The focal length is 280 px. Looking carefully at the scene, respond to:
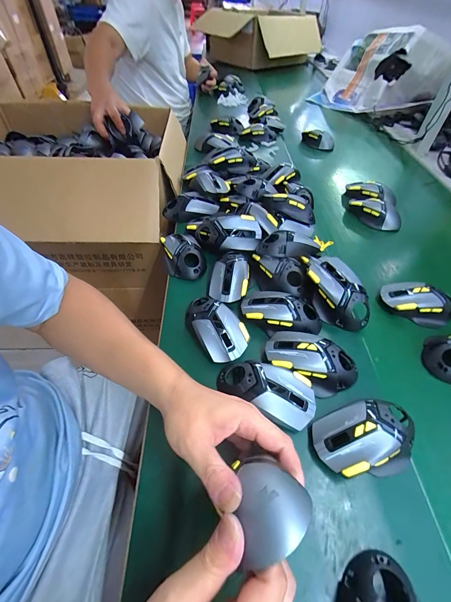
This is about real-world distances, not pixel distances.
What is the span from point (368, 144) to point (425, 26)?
463mm

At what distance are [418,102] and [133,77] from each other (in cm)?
109.4

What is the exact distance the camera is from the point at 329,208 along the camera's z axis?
0.649m

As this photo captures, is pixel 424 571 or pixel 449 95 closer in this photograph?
pixel 424 571

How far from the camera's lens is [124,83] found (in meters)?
1.097

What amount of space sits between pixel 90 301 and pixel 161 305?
536mm

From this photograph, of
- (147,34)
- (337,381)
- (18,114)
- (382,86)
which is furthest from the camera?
(382,86)

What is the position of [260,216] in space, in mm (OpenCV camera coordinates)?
(64, -155, 507)

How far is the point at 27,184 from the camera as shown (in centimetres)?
58.3

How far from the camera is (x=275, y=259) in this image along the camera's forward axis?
45.5cm

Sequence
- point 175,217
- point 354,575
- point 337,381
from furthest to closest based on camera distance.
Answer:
1. point 175,217
2. point 337,381
3. point 354,575

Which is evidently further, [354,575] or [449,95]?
[449,95]

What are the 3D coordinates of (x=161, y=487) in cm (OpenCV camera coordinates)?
(-7.1, 20.4, 30.3)

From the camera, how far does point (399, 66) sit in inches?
42.08

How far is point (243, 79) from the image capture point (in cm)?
135.7

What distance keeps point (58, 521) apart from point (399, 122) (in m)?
1.459

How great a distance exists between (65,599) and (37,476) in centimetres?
13.0

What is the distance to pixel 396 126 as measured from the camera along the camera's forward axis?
1039 mm

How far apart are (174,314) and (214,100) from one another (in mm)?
1159

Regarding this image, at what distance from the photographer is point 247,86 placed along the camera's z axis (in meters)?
1.294

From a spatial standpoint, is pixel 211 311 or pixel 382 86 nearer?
pixel 211 311

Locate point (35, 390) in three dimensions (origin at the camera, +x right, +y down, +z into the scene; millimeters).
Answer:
(-266, 125, 386)

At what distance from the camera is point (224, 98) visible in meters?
1.146
